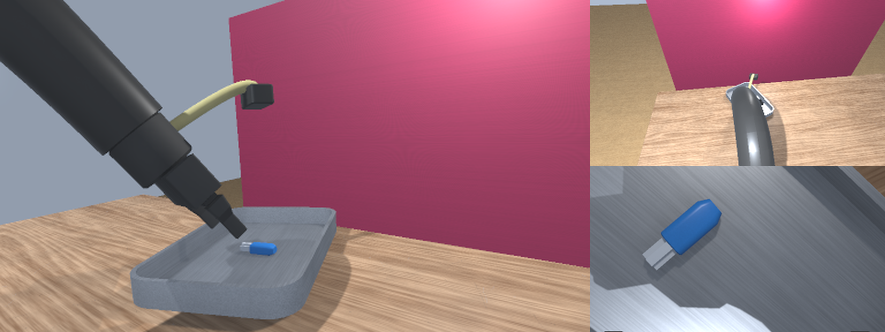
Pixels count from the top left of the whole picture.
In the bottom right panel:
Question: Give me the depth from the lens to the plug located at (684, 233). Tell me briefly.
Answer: 6.6 inches, roughly.

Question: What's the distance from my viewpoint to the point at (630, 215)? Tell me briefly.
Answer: 7.0 inches, roughly.

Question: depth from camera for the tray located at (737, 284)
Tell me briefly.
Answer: I'd estimate 7.4 inches.

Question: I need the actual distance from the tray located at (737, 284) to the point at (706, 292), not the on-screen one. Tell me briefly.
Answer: Straight line: 0.7 inches.

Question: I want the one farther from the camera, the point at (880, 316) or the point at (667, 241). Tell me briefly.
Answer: It would be the point at (880, 316).

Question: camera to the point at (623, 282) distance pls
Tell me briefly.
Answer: About 7.1 inches.

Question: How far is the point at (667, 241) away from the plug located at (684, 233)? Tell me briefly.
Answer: Estimated: 0.4 inches.

